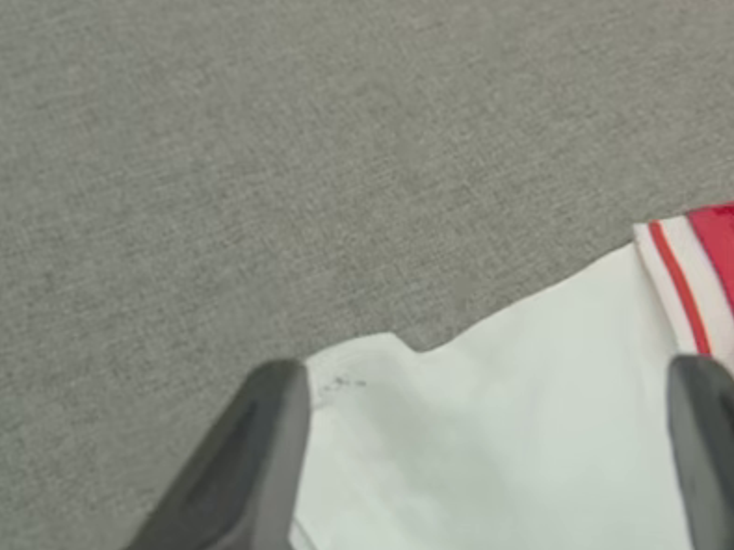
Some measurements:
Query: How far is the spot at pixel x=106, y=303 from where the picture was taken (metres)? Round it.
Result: Roughly 0.23 m.
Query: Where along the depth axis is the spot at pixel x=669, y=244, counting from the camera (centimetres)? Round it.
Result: The spot at pixel x=669, y=244 sits about 24 cm away.
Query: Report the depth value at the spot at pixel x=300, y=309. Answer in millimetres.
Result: Approximately 227 mm.
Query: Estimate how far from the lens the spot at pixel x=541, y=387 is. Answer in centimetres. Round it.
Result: It's roughly 21 cm from the lens.
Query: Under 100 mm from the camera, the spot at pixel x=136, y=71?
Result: Nope.
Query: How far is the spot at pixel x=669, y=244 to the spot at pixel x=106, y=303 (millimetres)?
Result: About 144 mm, straight-line.
